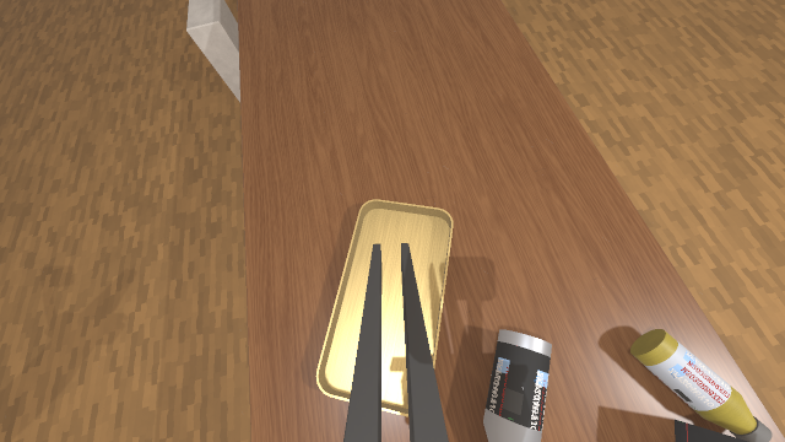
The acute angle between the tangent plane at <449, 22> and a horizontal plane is 0°.
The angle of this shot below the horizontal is 67°.
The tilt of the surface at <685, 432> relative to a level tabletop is 90°.
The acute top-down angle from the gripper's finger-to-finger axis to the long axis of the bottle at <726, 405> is 51°.
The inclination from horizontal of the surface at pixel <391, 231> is 0°.
